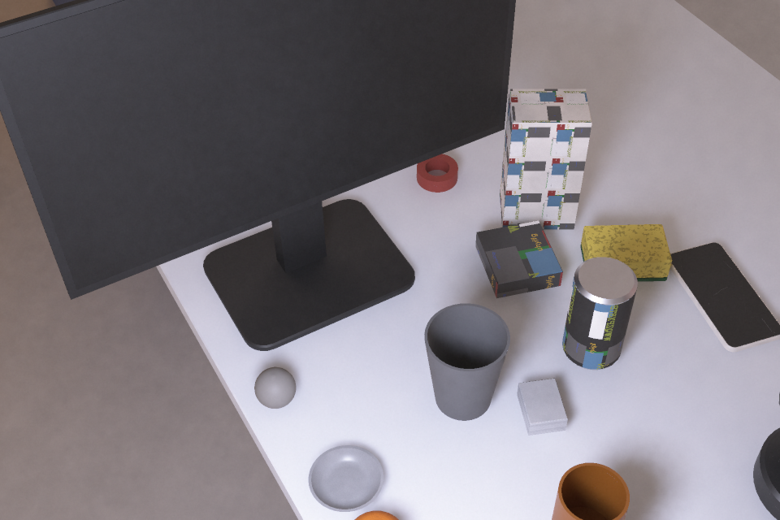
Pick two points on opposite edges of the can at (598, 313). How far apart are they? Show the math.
Real size ~ 6.3 cm
Edges: (569, 306), (628, 320)
Size in pixels = sqrt((628 - 569)**2 + (320 - 306)**2) = 61 px
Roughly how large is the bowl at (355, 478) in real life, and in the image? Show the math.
Real size ~ 7.5 cm
Edges: (309, 478), (383, 478)
Size in pixels = 383 - 309 = 74 px
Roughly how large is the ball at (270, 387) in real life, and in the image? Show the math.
Real size ~ 4.4 cm
Edges: (254, 387), (296, 387)
Size in pixels = 296 - 254 = 42 px
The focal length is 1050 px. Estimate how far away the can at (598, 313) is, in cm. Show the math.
Depth = focal length * real size / size in pixels = 1050 * 6.3 / 61 = 108.4 cm
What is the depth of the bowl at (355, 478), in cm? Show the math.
Depth = focal length * real size / size in pixels = 1050 * 7.5 / 74 = 106.4 cm
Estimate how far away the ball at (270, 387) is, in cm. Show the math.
Depth = focal length * real size / size in pixels = 1050 * 4.4 / 42 = 110.0 cm
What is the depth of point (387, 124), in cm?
116.3
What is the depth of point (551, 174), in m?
1.246
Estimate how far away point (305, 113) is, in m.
1.090
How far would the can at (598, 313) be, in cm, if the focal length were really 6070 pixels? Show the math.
Depth = focal length * real size / size in pixels = 6070 * 6.3 / 61 = 626.9 cm
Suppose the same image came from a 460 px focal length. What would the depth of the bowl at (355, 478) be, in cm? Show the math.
Depth = focal length * real size / size in pixels = 460 * 7.5 / 74 = 46.6 cm
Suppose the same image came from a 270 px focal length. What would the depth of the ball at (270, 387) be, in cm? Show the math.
Depth = focal length * real size / size in pixels = 270 * 4.4 / 42 = 28.3 cm
